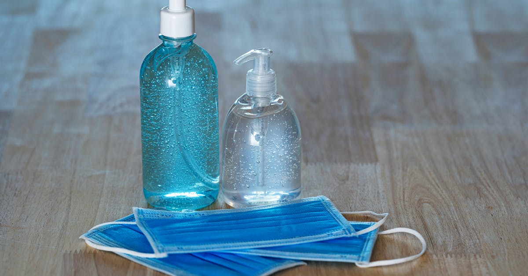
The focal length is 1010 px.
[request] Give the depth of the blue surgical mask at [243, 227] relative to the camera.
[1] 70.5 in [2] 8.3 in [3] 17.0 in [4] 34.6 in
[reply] 4
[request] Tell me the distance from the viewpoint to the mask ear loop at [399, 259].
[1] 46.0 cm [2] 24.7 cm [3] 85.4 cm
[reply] 3
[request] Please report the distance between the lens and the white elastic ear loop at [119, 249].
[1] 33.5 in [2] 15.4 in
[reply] 1
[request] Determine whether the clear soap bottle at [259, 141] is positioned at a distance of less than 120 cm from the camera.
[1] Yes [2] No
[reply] 1
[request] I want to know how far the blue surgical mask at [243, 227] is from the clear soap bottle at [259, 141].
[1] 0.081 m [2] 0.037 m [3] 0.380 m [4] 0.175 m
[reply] 1
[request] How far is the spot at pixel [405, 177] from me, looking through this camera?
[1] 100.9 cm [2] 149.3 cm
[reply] 1
